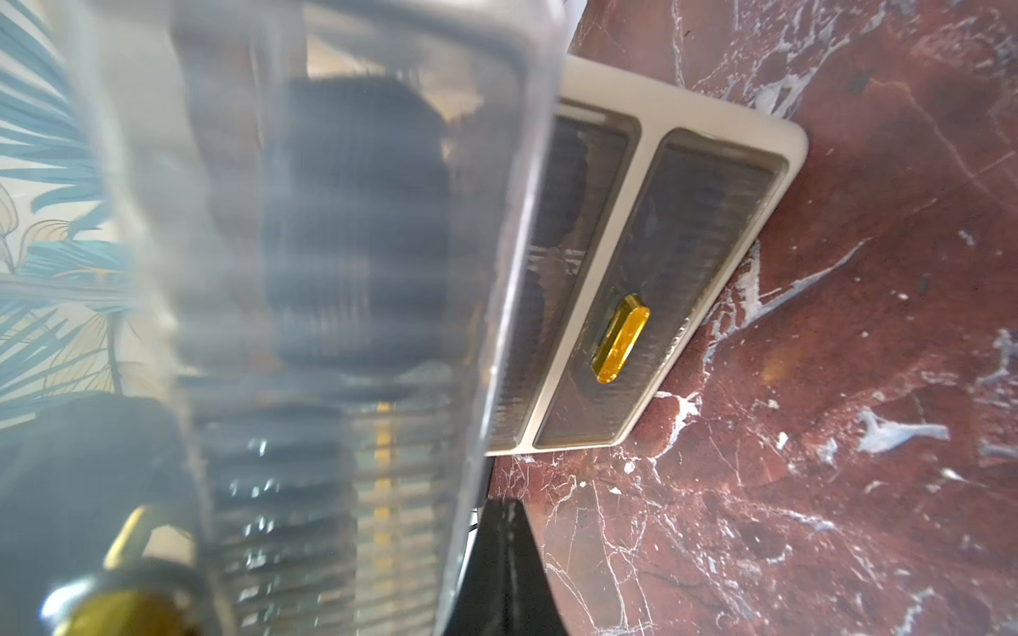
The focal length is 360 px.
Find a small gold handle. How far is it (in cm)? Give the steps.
Position in the image: (631, 316)
Opposite edges: (597, 379), (639, 300)
Size in the image = √((639 − 597)² + (379 − 300)²) = 89 px
Physical size ≈ 4.7 cm
Distance = focal length × physical size ÷ size in the image = 360 × 4.7 ÷ 89 = 19.0 cm
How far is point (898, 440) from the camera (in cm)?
12.8
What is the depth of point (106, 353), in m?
0.087
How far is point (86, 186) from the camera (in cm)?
7.4
